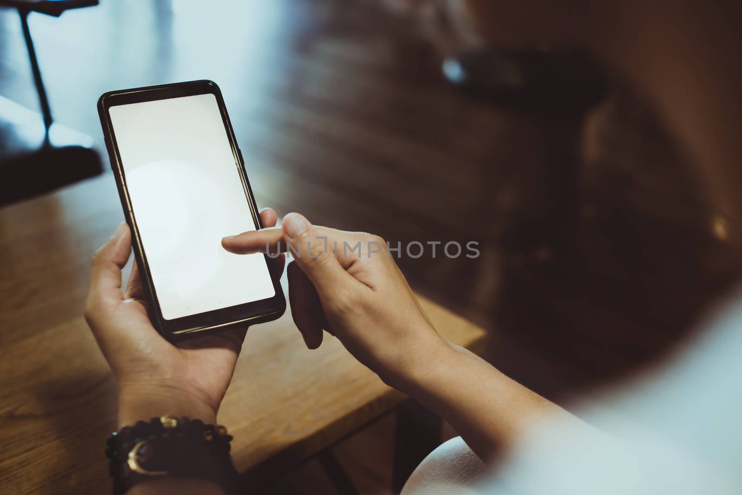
the smartphone near x=187, y=207–the surface at x=128, y=324 distance: 77 mm
far object the surface at x=97, y=223 vs the surface at x=128, y=324: The surface at x=97, y=223
depth of the smartphone near x=187, y=207: 475 mm
distance from camera to the surface at x=278, y=409: 495 mm
the surface at x=271, y=274 depth value: 480 mm
distance the surface at x=97, y=223 to the surface at x=271, y=274: 211 mm
